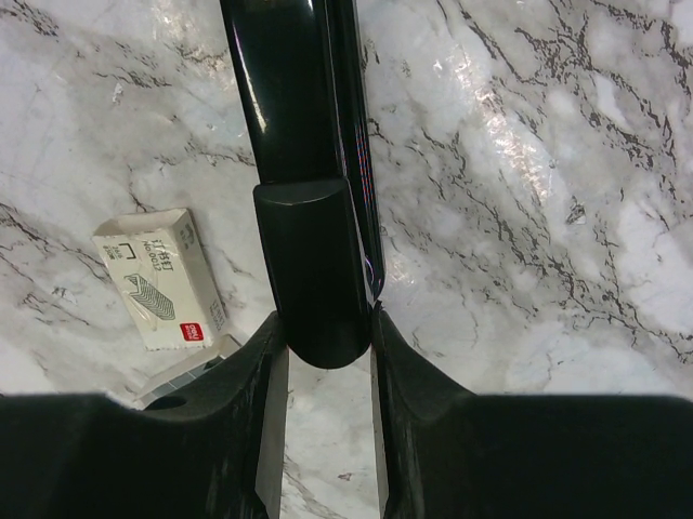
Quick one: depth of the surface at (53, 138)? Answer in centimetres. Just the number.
14.7
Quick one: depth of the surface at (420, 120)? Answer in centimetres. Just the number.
13.8
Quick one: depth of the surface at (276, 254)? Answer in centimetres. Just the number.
11.7
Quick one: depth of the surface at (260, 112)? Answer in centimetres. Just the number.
10.9
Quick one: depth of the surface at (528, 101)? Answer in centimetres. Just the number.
13.3
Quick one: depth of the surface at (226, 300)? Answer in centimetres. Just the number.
17.9
